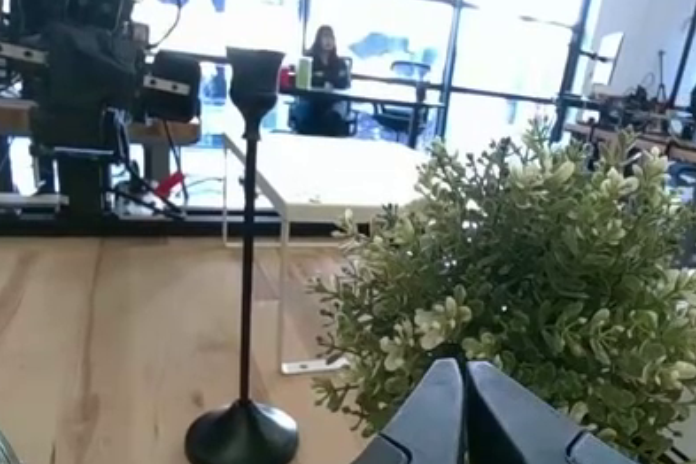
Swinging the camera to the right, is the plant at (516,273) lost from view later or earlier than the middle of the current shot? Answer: Later.
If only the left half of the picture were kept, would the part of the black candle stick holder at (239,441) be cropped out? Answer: No.
